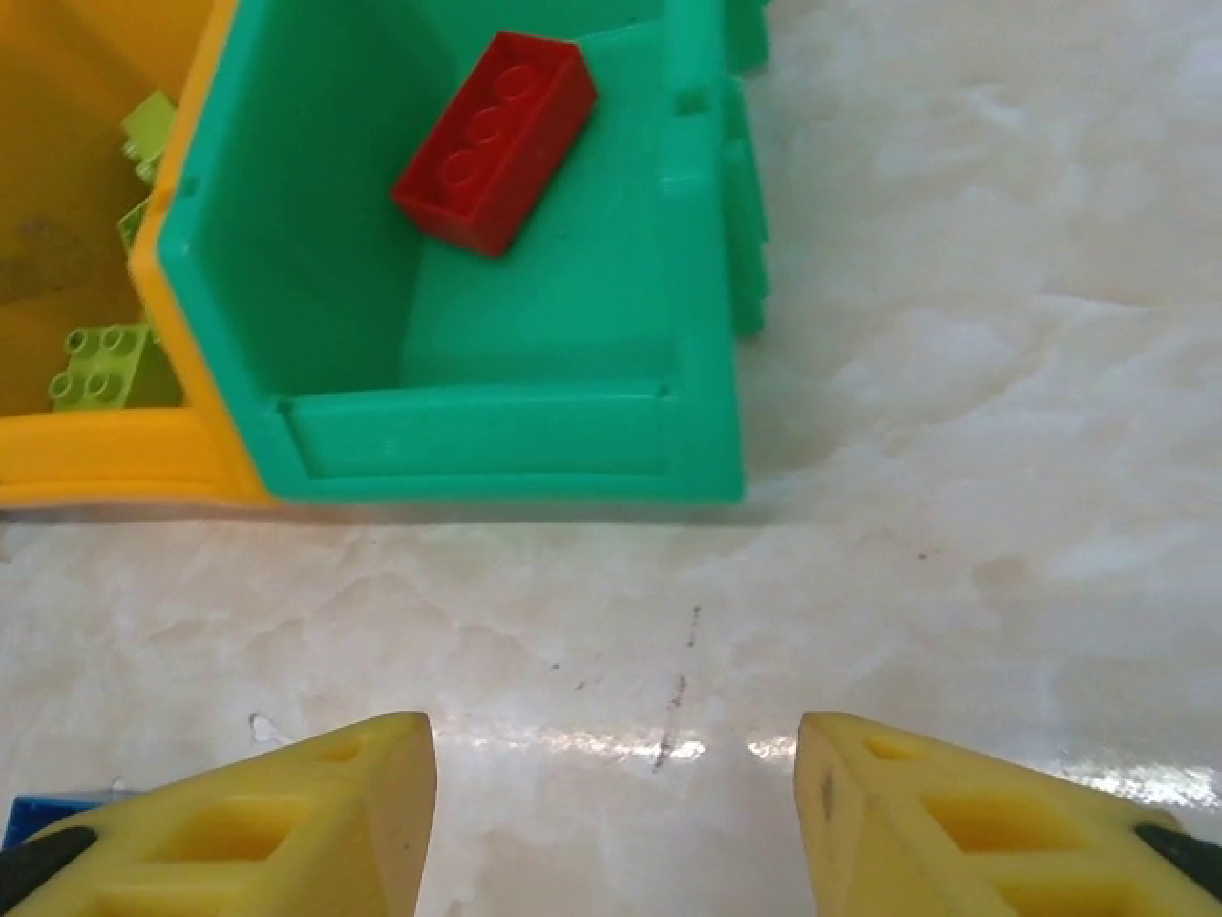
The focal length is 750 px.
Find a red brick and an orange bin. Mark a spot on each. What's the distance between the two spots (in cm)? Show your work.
Red brick: at (499, 140), depth ≈ 21.5 cm
Orange bin: at (77, 480), depth ≈ 21.5 cm
Offset in the image plane ≈ 15.6 cm
Depth offset = 21.5 − 21.5 = 0.0 cm
Straight-line distance = √(offset in the image plane² + depth offset²) = √(15.6² + 0.0²) = 15.6 cm
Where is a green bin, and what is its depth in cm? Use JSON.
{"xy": [480, 436], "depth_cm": 16.6}
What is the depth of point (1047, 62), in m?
0.195
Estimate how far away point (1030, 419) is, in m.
0.168
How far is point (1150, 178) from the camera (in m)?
0.177
